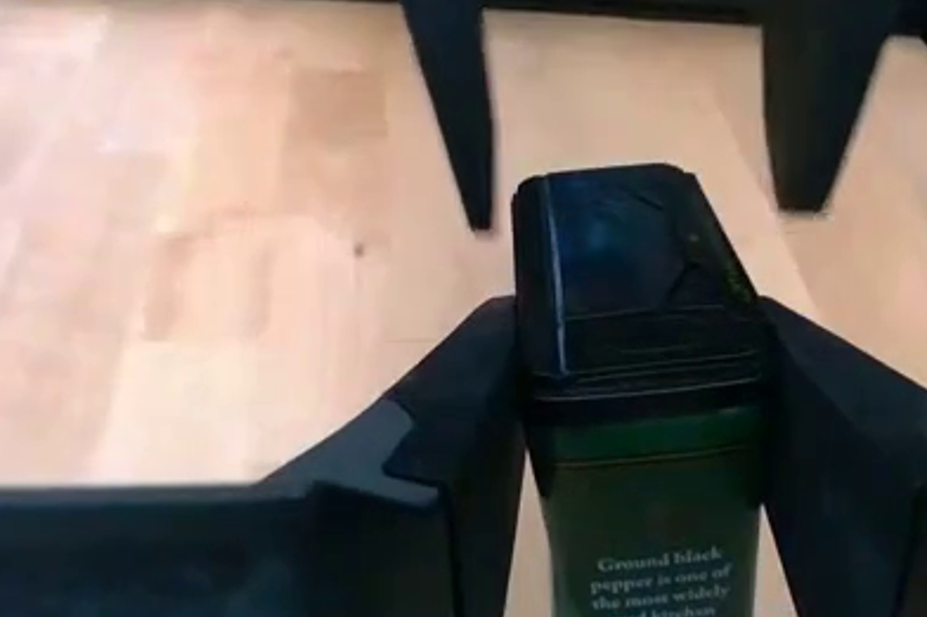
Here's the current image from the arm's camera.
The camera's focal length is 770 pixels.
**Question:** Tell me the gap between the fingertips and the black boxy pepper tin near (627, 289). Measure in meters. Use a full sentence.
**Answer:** The black boxy pepper tin near (627, 289) sits 0.015 meters from the gripper's fingertips.

